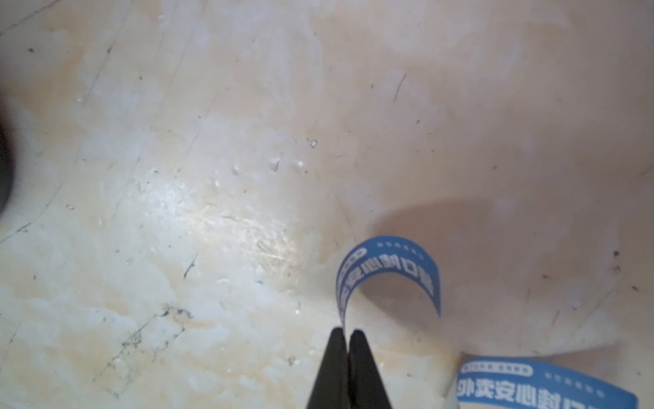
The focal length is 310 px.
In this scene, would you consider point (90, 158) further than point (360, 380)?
Yes

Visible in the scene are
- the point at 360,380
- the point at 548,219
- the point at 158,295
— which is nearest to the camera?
the point at 360,380

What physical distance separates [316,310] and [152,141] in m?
0.084

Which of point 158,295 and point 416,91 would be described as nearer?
point 416,91

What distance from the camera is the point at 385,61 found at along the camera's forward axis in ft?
0.314

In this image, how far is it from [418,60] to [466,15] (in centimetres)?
1.8

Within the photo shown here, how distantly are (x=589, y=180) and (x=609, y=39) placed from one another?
0.041m

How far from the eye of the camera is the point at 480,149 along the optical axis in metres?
0.100

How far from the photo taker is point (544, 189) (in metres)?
0.102

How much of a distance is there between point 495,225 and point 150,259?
0.130m

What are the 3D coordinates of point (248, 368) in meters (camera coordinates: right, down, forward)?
(-0.032, 0.062, 0.136)

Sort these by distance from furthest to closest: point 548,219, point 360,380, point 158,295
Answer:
1. point 158,295
2. point 548,219
3. point 360,380

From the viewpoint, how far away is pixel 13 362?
0.490 feet

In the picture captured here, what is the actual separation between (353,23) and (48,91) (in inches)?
4.34

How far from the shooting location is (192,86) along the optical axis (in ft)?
0.345

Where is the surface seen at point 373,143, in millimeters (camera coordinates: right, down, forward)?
(16, -20, 104)

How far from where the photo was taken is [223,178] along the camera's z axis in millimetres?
113

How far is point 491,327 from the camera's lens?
0.118m

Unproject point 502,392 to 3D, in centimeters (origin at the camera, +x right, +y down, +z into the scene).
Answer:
(6.6, 6.4, 11.9)

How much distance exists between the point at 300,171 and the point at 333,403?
6.4 cm

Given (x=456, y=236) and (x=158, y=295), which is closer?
(x=456, y=236)

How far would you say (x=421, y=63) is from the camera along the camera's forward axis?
0.095 meters

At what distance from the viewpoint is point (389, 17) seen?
0.092 meters
